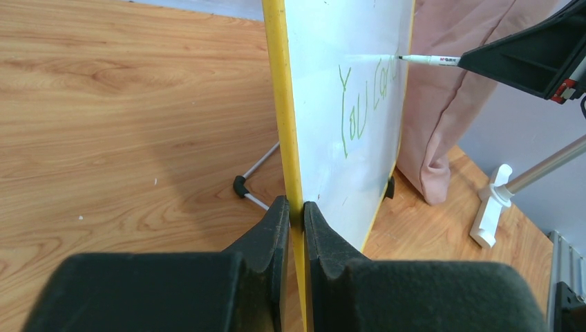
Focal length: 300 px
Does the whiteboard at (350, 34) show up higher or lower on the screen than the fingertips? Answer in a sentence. In the shot, the whiteboard at (350, 34) appears higher than the fingertips.
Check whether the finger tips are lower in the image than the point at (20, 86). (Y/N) Y.
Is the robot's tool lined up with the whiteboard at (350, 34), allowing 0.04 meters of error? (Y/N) N
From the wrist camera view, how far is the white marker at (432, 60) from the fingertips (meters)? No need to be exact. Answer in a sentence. From the end effector fingertips to the white marker at (432, 60) it is 0.26 meters.
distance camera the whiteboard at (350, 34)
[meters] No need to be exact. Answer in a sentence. From the lens, the whiteboard at (350, 34) is about 0.16 meters away.
